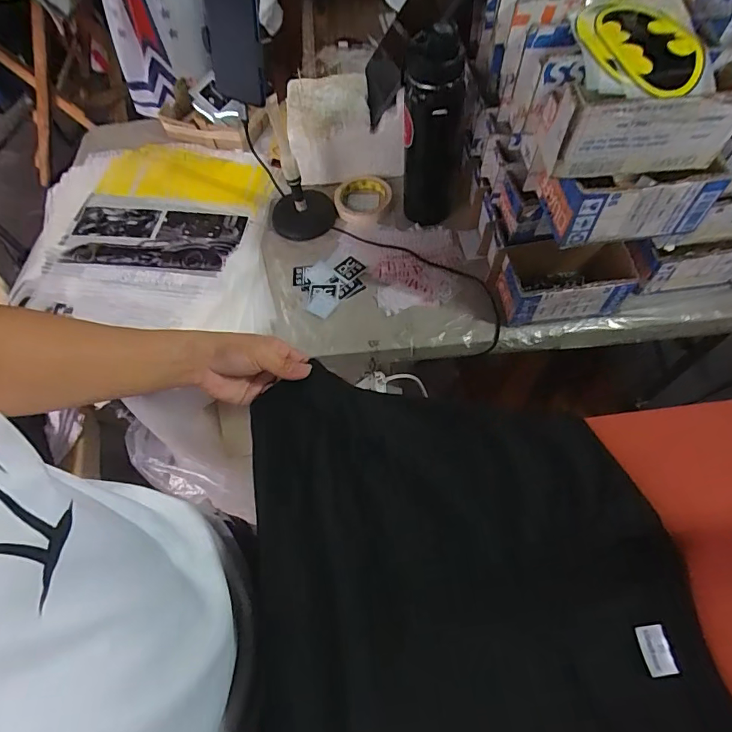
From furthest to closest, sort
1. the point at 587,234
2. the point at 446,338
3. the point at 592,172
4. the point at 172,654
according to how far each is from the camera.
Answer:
the point at 446,338 → the point at 587,234 → the point at 592,172 → the point at 172,654

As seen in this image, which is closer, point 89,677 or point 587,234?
point 89,677

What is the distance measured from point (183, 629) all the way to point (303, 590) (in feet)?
0.532

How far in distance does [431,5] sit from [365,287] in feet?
1.771

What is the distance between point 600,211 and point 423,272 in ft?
0.942

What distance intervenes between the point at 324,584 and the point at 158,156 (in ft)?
2.714

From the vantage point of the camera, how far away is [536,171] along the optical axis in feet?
1.670

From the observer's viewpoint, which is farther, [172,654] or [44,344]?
[44,344]

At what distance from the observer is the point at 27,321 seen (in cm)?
38.1

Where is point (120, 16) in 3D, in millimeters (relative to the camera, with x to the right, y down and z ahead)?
(-688, -981, 1267)

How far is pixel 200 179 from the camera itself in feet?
2.746

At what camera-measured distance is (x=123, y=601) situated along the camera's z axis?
25.7 cm

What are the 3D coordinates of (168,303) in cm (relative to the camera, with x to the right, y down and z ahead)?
(-30.7, -9.8, 70.3)

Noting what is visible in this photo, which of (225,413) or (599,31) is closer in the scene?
(599,31)

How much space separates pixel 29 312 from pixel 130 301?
335 mm

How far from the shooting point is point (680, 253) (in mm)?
594

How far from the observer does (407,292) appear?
68.8 centimetres

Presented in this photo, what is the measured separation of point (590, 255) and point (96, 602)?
2.243 feet

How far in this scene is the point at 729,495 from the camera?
39.5 cm

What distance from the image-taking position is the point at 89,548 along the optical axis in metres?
0.240

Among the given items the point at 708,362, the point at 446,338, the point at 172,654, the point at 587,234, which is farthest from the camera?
the point at 708,362

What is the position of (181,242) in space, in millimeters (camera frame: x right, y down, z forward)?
(-313, -210, 765)

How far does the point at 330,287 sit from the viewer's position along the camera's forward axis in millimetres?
708
